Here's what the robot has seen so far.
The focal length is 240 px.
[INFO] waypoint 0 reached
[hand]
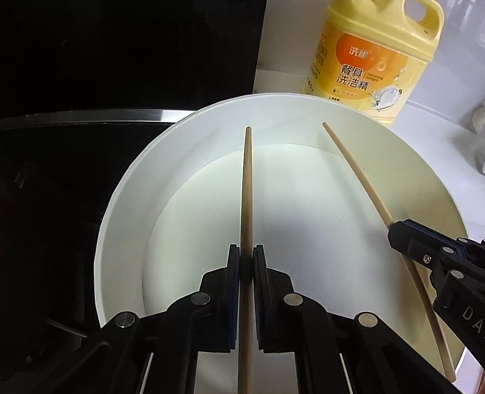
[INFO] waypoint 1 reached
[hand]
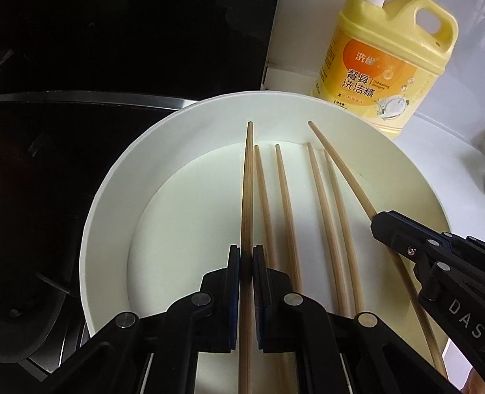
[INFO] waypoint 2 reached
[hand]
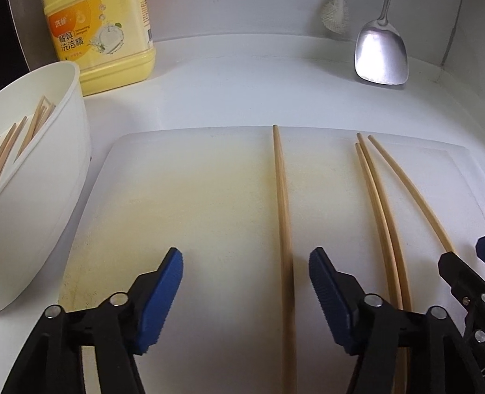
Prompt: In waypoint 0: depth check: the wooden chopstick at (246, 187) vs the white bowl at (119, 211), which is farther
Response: The wooden chopstick.

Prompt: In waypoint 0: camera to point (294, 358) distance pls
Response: 14.4 centimetres.

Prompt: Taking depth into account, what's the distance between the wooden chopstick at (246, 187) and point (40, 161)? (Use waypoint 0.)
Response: 28.7 centimetres.

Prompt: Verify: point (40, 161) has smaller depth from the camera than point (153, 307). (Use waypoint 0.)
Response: No.

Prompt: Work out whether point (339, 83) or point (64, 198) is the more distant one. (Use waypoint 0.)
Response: Point (339, 83).

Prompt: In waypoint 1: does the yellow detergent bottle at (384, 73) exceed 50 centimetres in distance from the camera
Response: No.

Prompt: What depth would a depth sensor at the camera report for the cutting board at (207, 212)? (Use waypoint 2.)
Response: 14.7 centimetres.

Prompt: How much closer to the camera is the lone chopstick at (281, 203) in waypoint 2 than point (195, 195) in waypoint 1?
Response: 6.1 centimetres.

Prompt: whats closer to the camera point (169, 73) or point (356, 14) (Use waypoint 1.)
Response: Point (356, 14).

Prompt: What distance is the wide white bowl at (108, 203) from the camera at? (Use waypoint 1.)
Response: 14.7 centimetres.

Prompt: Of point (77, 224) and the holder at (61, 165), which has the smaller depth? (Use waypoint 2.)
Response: The holder at (61, 165).

